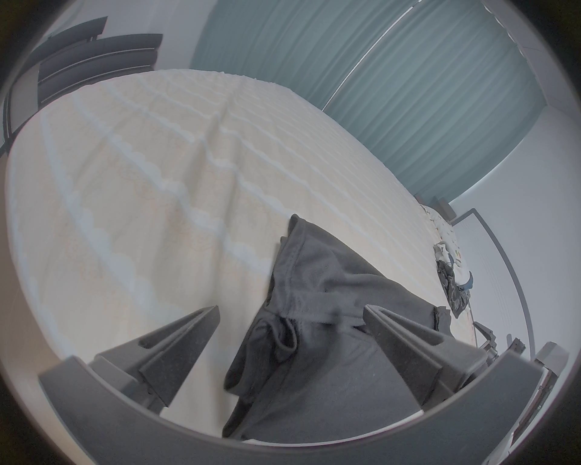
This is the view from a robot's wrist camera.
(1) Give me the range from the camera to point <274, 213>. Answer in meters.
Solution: about 0.172 meters
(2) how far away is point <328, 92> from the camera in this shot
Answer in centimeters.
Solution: about 106.5 centimeters
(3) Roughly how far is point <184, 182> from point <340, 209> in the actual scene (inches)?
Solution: about 9.1 inches
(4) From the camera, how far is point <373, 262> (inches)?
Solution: about 9.1 inches
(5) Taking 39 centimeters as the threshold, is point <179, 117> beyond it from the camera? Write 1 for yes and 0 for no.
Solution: 0
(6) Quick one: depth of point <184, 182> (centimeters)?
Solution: about 12.7 centimeters
